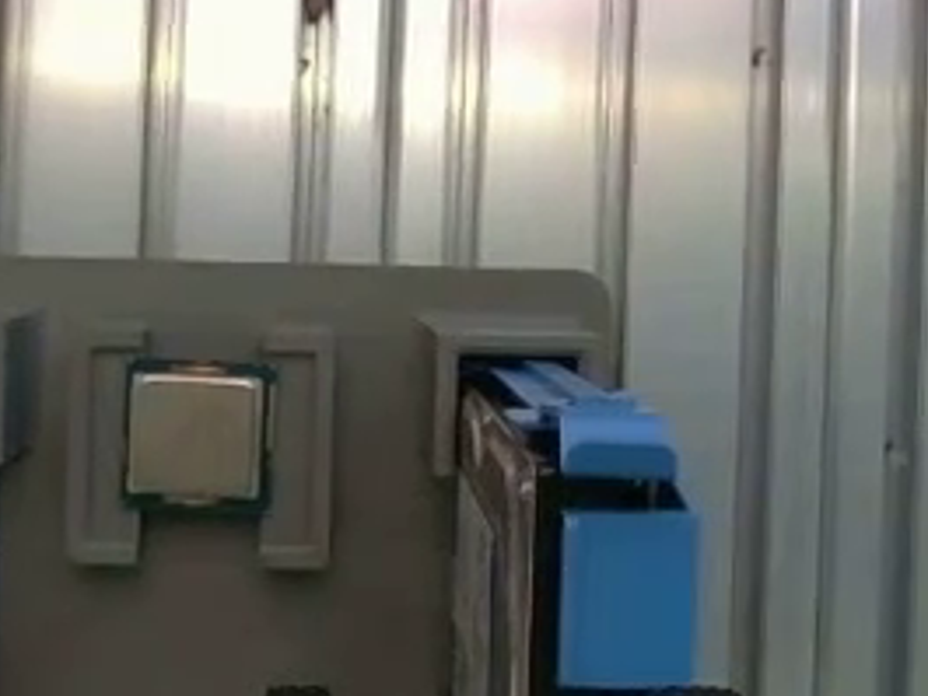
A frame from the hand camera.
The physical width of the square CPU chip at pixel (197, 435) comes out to 3.4cm.
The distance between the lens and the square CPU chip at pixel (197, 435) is 34.1cm.
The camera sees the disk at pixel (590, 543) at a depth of 20.5cm.
